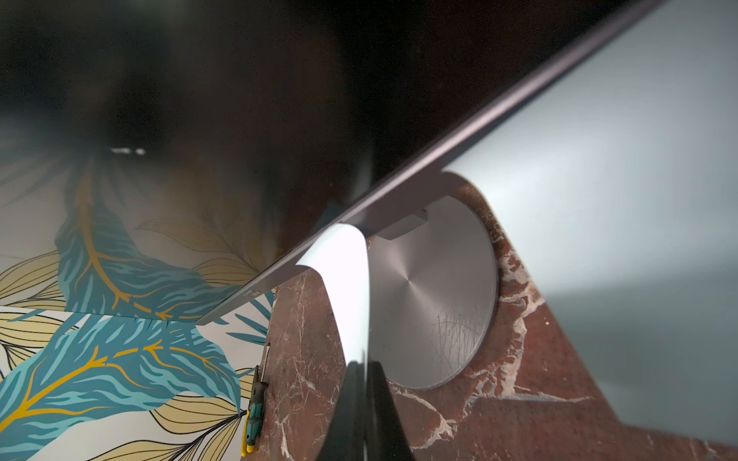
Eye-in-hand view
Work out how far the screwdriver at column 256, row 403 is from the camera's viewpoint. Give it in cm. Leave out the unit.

54.8

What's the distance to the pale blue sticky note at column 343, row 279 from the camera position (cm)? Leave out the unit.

10.3

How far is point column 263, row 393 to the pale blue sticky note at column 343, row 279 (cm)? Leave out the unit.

60.7

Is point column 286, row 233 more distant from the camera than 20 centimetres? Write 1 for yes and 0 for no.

0

